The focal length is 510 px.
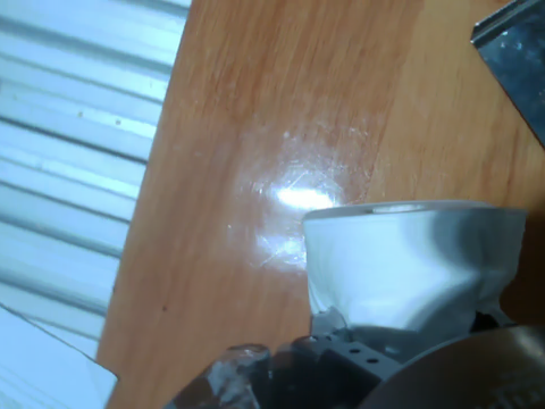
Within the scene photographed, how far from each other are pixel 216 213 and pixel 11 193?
162mm

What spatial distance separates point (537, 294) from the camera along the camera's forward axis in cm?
34.3

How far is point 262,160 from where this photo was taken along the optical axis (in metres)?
0.381

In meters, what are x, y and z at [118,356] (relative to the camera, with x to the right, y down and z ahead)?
(-0.115, 0.114, 0.398)

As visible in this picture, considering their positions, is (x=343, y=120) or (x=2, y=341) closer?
(x=343, y=120)

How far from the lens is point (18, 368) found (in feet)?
1.354

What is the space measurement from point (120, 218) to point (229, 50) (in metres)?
0.150

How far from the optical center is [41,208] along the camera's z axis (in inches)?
16.20

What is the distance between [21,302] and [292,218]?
0.220m

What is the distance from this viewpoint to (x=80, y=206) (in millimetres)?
406

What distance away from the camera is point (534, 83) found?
0.342 meters

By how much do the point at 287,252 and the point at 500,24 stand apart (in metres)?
0.219

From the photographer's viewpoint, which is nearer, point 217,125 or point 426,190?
point 426,190

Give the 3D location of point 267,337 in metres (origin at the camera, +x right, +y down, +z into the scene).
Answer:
(-0.004, 0.098, 0.378)

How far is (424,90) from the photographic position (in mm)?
360

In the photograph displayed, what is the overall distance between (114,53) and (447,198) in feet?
0.889

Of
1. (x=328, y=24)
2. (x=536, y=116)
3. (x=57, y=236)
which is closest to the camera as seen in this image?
(x=536, y=116)

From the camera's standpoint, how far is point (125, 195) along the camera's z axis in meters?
0.400

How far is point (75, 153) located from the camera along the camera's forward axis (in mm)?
407

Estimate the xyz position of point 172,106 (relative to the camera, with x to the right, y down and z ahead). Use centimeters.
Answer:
(-7.5, -7.4, 39.4)

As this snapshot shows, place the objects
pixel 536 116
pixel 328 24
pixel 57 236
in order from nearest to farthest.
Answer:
pixel 536 116, pixel 328 24, pixel 57 236

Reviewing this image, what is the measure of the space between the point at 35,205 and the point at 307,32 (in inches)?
9.62
